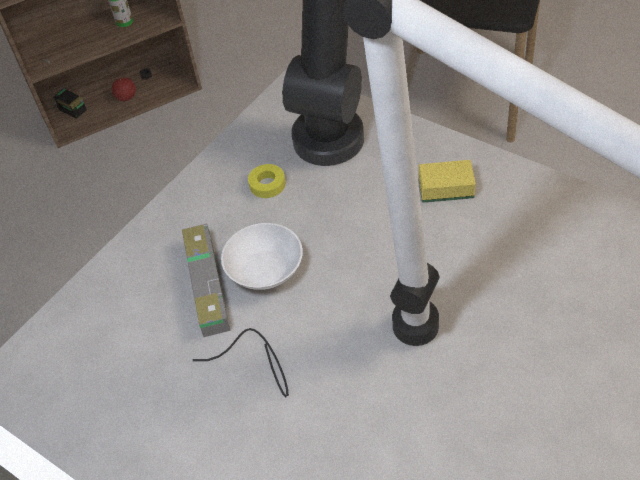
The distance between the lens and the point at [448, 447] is 1.20 m.
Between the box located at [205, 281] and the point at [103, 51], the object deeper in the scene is the point at [103, 51].
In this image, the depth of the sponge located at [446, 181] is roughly 1.46 m.
